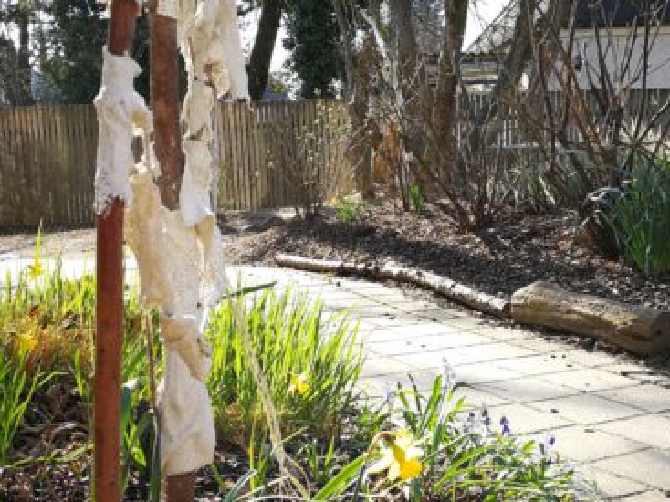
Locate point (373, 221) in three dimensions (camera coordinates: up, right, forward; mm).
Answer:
(255, 344, 9031)

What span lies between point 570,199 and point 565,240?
1.57ft

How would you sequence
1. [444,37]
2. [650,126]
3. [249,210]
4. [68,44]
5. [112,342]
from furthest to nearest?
[68,44]
[249,210]
[444,37]
[650,126]
[112,342]

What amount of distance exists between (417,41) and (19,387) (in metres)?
8.27

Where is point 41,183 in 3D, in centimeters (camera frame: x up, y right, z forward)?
(96, -421, 1479)

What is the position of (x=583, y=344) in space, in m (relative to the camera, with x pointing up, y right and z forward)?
(-0.49, 1.31, 5.29)

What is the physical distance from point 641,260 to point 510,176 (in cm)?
318

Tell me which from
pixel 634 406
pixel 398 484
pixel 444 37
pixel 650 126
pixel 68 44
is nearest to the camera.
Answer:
pixel 398 484

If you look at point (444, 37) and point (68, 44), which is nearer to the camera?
point (444, 37)

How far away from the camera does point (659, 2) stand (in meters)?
7.35

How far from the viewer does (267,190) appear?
15047 mm

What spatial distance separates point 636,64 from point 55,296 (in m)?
15.7

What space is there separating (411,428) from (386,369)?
2044 millimetres

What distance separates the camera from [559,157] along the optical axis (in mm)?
7738

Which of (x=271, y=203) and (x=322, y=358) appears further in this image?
(x=271, y=203)

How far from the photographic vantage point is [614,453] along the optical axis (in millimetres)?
3438

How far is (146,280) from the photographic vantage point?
3.68 ft

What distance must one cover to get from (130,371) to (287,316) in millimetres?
933

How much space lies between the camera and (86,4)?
19.6 m

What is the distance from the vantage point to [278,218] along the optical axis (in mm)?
11015

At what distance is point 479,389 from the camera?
4292 mm

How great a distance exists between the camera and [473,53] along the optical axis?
8.92 m
